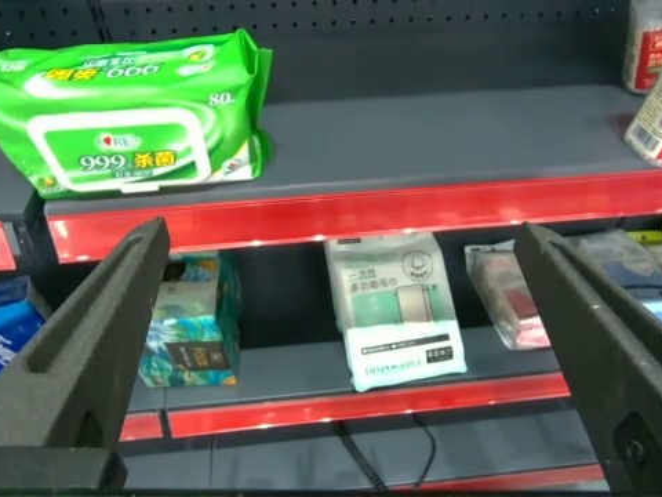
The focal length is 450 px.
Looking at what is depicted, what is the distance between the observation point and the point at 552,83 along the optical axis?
499mm

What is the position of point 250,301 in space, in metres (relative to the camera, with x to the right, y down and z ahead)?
(-0.144, 0.094, 0.783)

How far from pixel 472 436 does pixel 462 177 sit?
0.832 meters

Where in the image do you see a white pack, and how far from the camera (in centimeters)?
(402, 311), 69.2 centimeters

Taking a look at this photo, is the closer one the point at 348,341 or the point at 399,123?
the point at 399,123

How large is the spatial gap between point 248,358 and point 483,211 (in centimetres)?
47.6

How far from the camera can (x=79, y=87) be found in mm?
290

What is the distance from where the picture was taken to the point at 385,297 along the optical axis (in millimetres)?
691

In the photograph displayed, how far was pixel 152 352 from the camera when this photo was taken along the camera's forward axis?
1.982ft

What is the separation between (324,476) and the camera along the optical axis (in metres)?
0.960

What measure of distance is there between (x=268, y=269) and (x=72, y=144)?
1.633 feet

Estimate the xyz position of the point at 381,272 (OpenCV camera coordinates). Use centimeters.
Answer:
(7.5, 3.8, 70.0)

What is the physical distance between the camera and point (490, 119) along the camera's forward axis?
44.8 cm

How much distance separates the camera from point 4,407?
0.069 metres

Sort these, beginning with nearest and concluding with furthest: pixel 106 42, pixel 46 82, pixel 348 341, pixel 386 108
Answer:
pixel 46 82
pixel 386 108
pixel 106 42
pixel 348 341

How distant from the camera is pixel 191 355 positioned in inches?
24.12

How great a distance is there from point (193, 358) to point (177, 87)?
1.398 feet

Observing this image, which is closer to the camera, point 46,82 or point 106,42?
point 46,82
